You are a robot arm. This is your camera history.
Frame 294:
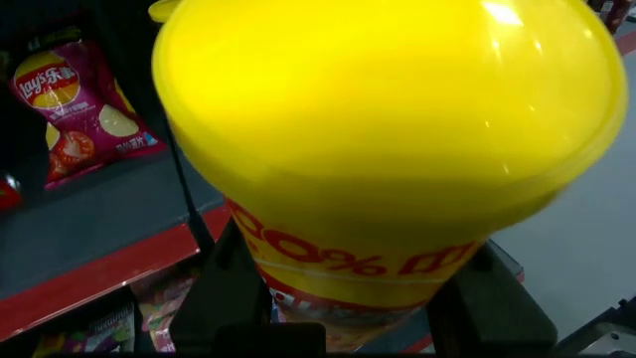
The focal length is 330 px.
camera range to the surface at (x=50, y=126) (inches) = 17.6
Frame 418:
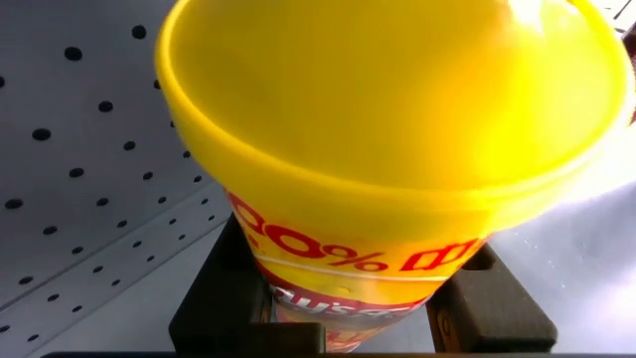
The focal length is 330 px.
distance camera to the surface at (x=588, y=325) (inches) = 8.9
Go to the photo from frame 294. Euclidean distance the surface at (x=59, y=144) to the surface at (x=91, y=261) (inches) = 7.8
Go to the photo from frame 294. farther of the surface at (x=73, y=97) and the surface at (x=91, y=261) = surface at (x=73, y=97)
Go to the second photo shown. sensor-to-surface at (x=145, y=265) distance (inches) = 9.2
